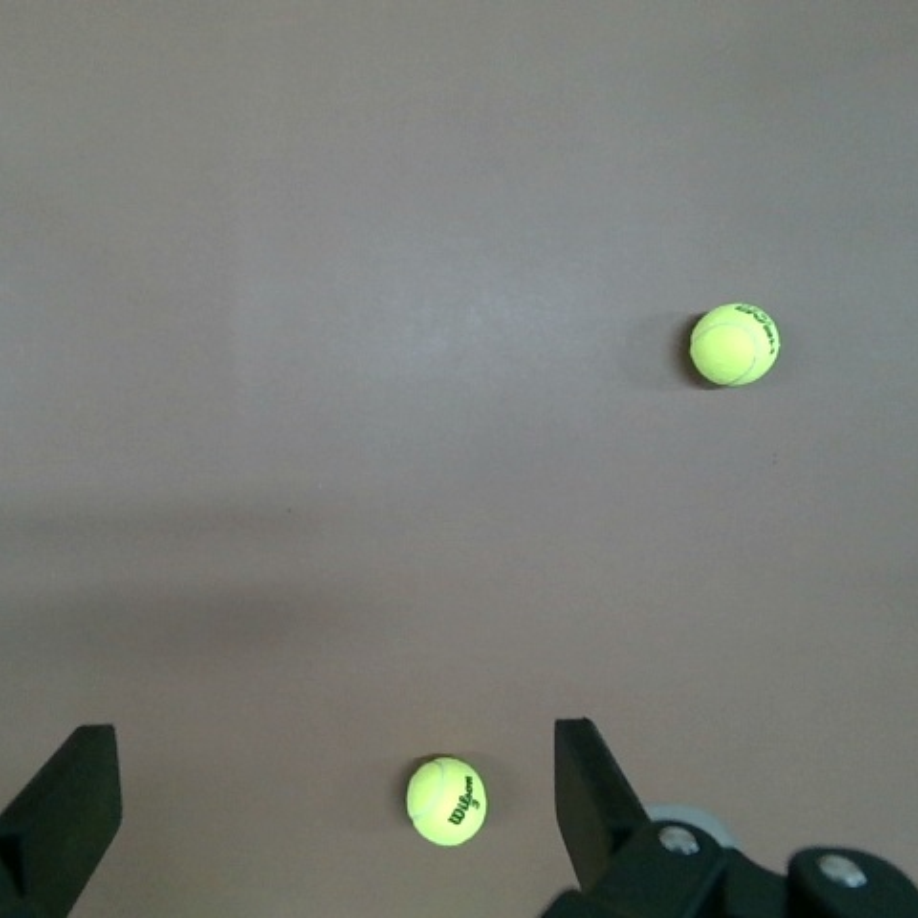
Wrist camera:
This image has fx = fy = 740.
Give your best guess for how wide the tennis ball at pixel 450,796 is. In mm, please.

67 mm

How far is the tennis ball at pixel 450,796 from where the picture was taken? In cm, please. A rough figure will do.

61 cm

